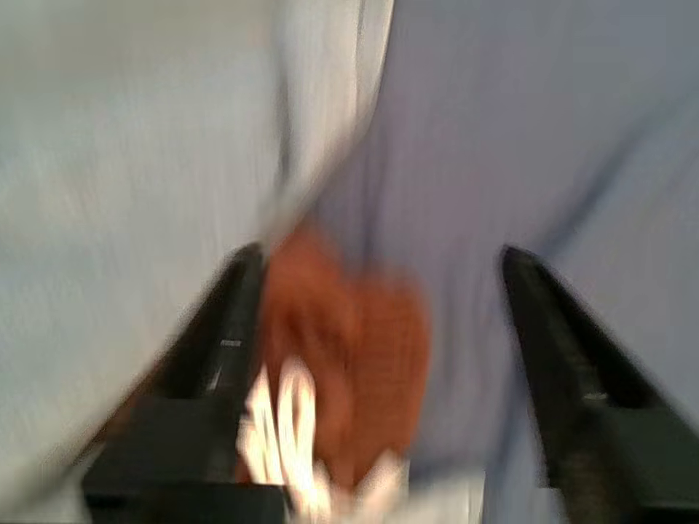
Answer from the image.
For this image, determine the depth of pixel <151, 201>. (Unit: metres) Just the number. 0.188
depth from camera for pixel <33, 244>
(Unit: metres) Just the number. 0.176
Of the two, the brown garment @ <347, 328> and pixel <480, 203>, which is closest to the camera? brown garment @ <347, 328>
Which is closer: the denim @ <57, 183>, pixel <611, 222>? denim @ <57, 183>
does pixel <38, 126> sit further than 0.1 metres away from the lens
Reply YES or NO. YES
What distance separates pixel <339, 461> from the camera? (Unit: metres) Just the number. 0.199
